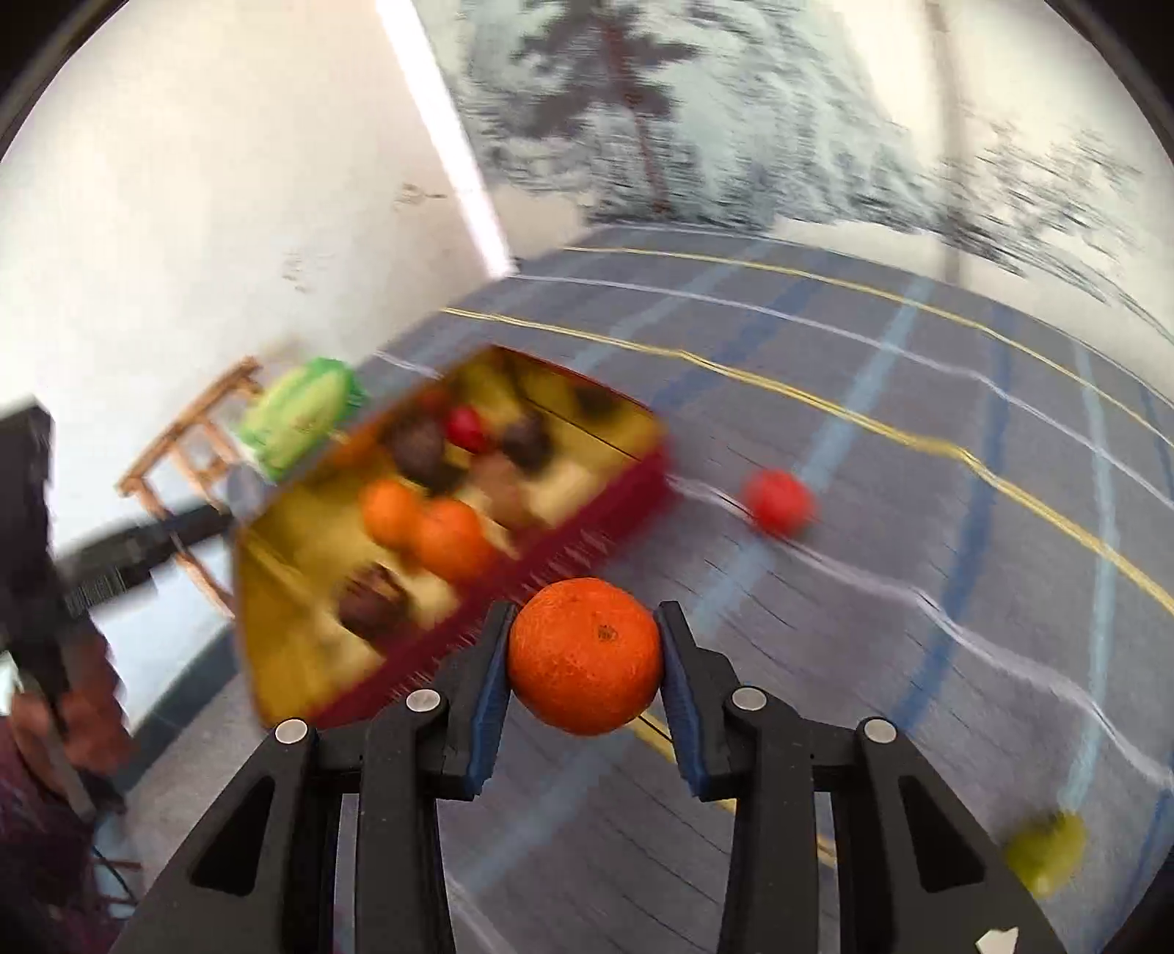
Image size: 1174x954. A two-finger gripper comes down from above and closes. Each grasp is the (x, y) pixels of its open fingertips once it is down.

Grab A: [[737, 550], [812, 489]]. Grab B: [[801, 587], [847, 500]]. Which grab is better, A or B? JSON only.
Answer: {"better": "A", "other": "misses"}

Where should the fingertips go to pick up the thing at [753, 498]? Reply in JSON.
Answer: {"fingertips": [[724, 512], [828, 524]]}

